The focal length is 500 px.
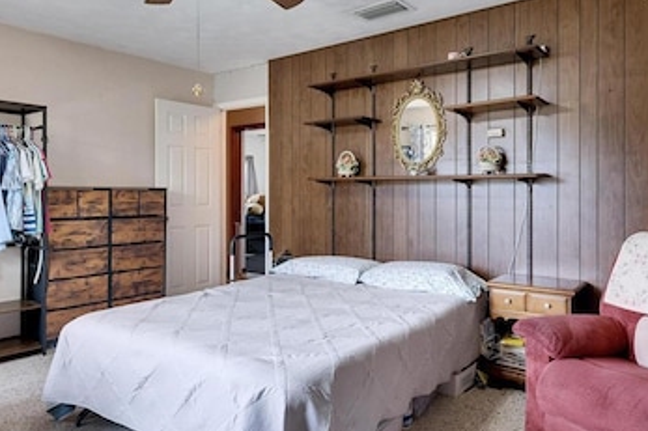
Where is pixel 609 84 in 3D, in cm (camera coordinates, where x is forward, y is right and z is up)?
(300, 182, 83)

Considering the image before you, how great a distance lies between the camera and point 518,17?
3.36 meters

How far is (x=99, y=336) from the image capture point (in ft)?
8.15

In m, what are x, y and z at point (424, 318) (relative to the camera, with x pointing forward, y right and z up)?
(2.70, 0.55, -0.54)

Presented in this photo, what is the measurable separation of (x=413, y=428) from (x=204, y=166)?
3.74m

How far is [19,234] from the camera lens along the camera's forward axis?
4.04 m

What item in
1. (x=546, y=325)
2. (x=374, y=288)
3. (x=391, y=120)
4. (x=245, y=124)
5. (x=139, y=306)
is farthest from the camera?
(x=245, y=124)

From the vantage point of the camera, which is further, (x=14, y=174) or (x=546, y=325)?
(x=14, y=174)

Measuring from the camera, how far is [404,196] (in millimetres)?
4053

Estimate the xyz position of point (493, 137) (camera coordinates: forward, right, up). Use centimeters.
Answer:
(353, 125, 58)

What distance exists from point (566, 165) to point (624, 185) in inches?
14.5

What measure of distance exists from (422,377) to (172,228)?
3442 millimetres

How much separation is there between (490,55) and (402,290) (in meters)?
1.68

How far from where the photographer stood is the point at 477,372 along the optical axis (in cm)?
324

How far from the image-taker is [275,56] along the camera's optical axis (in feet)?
16.0

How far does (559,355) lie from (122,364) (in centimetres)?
197

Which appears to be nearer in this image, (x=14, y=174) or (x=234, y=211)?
(x=14, y=174)

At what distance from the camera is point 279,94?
4.91 m

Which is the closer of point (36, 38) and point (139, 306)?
point (139, 306)

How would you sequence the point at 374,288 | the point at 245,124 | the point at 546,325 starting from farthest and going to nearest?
the point at 245,124 > the point at 374,288 > the point at 546,325

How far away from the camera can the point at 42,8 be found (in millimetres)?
3645

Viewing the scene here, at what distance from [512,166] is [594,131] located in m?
0.58

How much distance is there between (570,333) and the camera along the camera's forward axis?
2.29 meters
